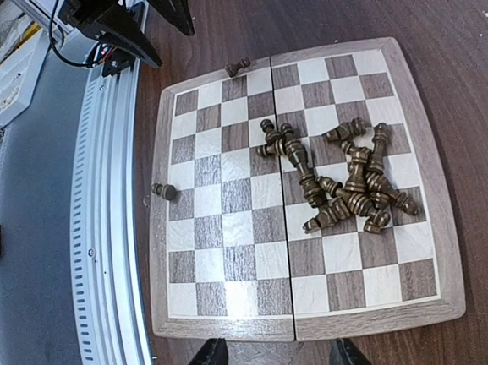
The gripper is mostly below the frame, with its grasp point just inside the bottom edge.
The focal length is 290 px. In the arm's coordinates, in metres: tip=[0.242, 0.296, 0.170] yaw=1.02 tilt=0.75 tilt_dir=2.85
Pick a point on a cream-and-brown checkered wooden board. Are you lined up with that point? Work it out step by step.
Cream-and-brown checkered wooden board: at (238, 272)
Where the gripper would land if it went straight down: (316, 316)
Error right in the image: about -0.066 m
Error up in the image: about 0.038 m
Image right, in the arm's axes = (cos(yaw), sin(yaw)) = (cos(1.02), sin(1.02)) = (0.523, 0.852)
Image up, in the arm's axes = (-sin(yaw), cos(yaw)) = (-0.852, 0.523)
Move = error right * image right + error up * image up = -0.066 * (0.523, 0.852) + 0.038 * (-0.852, 0.523) = (-0.067, -0.036) m
New position = tip + move = (0.242, 0.296) + (-0.067, -0.036) = (0.175, 0.260) m
Distance to move = sqrt((-0.067)^2 + (-0.036)^2) = 0.076 m
Lined up (within 0.02 m)? 0.076 >= 0.02, so no
